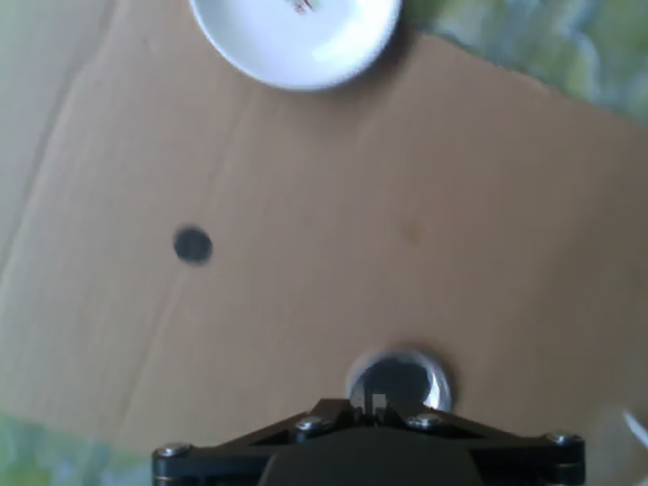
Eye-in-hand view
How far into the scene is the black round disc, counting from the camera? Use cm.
33.8 centimetres
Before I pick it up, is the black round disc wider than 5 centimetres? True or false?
false
